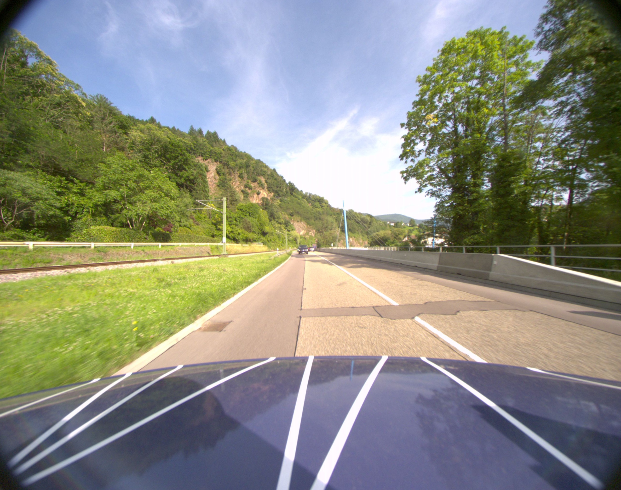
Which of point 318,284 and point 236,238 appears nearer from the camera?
point 318,284

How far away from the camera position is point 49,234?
76.1ft

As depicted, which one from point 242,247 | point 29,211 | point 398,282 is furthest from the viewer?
point 242,247

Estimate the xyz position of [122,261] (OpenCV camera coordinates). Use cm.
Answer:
(-1738, 130, 1998)

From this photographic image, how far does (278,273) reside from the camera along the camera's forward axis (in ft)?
44.8

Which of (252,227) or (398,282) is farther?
(252,227)

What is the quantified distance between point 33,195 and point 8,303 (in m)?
23.2

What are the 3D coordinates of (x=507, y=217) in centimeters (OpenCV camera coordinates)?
(1044, -162, 1165)

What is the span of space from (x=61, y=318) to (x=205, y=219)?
58.2m

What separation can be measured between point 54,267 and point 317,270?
18131 mm

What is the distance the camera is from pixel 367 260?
72.4 ft

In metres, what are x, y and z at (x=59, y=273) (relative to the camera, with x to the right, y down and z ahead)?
(-13.63, 1.38, 11.80)

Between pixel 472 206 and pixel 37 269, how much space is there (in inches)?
1196

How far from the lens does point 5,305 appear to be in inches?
208

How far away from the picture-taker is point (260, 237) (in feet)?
261

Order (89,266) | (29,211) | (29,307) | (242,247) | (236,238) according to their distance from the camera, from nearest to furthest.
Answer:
(29,307) → (89,266) → (29,211) → (242,247) → (236,238)

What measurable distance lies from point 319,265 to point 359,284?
9.20 m

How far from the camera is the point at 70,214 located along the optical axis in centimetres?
2436

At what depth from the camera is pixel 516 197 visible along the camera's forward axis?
1155 cm

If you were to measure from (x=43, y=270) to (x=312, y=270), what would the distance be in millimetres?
16103

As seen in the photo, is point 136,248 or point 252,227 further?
point 252,227

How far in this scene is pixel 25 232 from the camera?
72.1 feet

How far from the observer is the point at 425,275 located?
35.2ft
